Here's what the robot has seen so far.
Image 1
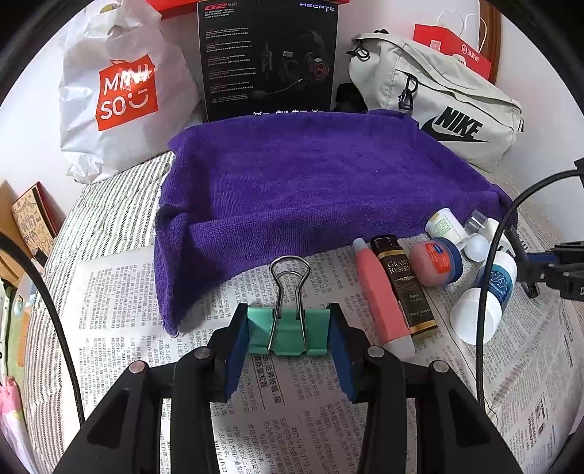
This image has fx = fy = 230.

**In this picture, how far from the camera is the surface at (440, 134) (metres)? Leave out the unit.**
0.274

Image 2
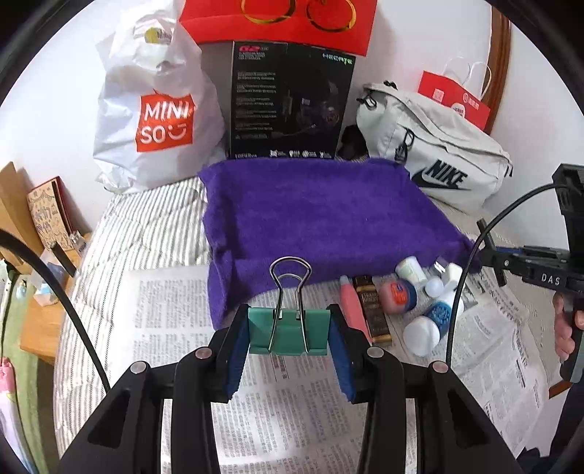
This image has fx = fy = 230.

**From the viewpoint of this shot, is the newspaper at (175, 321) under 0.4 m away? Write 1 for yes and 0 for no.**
1

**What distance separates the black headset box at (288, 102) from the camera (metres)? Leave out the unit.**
0.318

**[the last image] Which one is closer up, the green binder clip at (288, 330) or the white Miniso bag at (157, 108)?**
green binder clip

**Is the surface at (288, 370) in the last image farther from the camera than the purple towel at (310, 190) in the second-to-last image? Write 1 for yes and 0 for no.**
0

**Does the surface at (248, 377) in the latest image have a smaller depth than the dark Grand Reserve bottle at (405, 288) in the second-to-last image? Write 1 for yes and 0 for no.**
0

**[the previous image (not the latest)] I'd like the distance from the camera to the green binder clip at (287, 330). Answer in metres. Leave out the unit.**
0.104

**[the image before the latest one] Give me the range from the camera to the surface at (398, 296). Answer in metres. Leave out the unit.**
0.124

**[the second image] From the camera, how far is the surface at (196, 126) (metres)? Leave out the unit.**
0.256

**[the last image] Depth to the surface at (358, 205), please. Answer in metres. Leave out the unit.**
0.323

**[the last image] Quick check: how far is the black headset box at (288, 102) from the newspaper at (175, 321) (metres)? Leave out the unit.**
0.364

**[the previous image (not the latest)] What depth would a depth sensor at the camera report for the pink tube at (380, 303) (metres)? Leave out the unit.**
0.119

